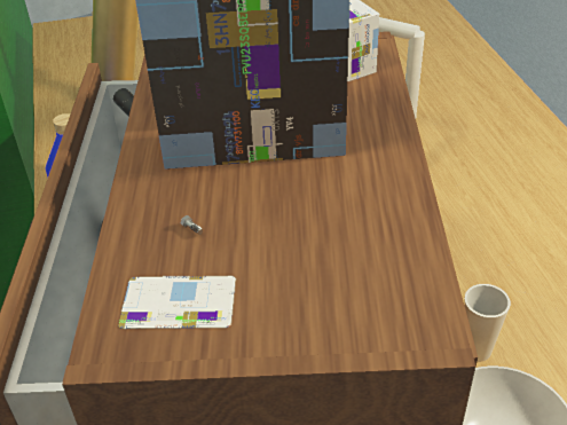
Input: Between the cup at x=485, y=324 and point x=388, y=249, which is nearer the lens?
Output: point x=388, y=249
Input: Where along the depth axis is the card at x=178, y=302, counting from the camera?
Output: 59.8 centimetres
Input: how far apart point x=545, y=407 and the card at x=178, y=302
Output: 63.9 centimetres
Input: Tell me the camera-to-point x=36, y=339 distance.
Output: 64.8 centimetres
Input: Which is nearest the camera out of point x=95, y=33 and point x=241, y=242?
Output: point x=241, y=242
